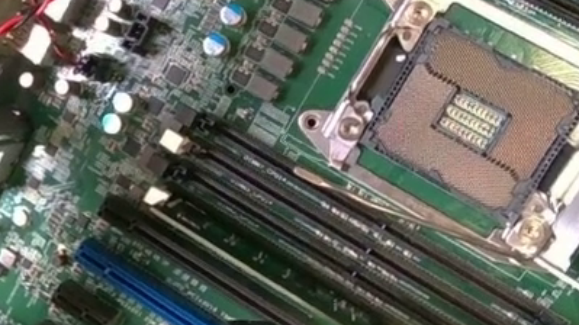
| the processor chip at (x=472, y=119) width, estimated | 2 inches. |
